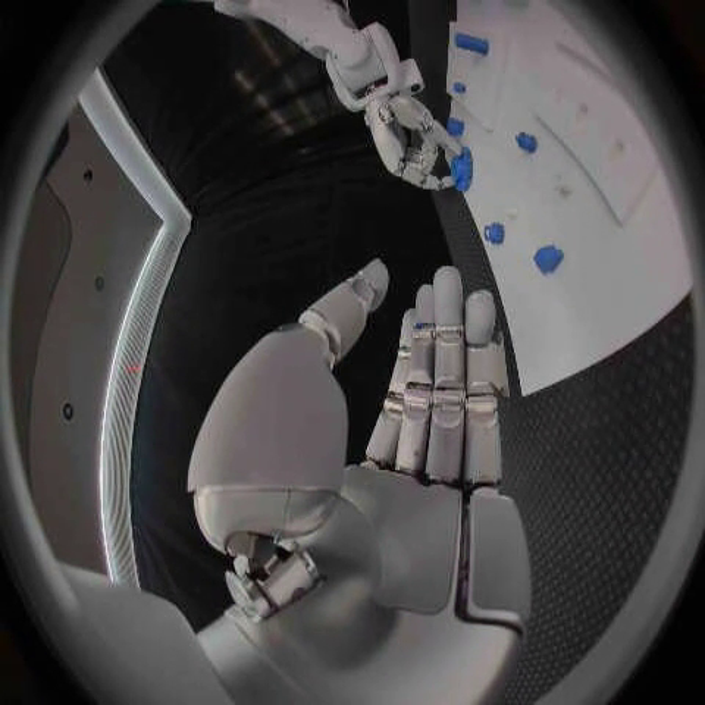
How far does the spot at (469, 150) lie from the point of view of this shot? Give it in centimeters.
about 21.9 centimeters
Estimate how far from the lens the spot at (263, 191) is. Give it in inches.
about 49.6 inches
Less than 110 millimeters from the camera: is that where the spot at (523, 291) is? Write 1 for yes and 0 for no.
0
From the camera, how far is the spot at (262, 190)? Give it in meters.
about 1.274 meters
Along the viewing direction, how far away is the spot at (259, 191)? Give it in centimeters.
about 127.8 centimeters
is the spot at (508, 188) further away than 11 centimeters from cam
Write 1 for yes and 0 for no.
1
